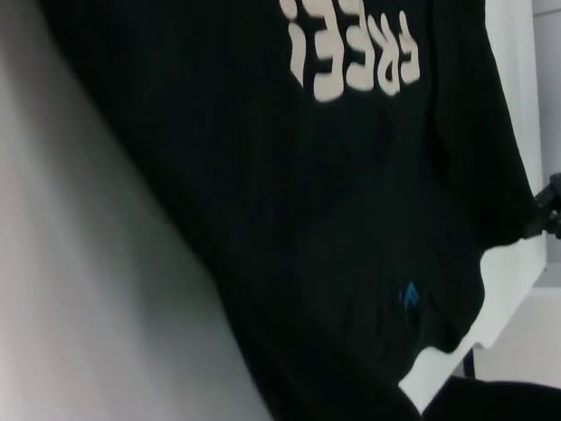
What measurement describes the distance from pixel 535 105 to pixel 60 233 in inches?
31.85

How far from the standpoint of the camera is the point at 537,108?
2.738 ft

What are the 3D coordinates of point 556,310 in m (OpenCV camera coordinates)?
(0.466, 0.169, 0.948)

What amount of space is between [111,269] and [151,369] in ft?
0.123

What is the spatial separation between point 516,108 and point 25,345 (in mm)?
688

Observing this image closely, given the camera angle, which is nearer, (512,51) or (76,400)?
(76,400)

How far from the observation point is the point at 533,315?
0.969 metres

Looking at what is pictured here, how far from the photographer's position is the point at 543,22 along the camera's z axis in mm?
838

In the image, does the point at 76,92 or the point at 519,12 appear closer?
the point at 76,92

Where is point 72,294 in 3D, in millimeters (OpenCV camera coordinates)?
(-59, 24, 158)

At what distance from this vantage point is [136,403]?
0.175 metres

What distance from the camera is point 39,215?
15.0cm

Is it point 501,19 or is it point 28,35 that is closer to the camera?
point 28,35

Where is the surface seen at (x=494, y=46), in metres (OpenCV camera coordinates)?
(0.236, -0.181, 0.619)

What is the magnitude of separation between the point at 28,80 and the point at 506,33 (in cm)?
64.6

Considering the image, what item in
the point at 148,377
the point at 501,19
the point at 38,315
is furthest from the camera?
the point at 501,19

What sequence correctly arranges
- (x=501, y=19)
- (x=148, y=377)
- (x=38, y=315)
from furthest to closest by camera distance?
(x=501, y=19)
(x=148, y=377)
(x=38, y=315)

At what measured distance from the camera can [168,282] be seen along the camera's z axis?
189 mm

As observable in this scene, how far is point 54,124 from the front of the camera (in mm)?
155

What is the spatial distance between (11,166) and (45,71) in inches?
1.14

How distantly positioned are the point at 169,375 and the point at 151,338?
0.016 m

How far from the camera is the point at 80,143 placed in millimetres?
162

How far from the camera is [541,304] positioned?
0.959 meters
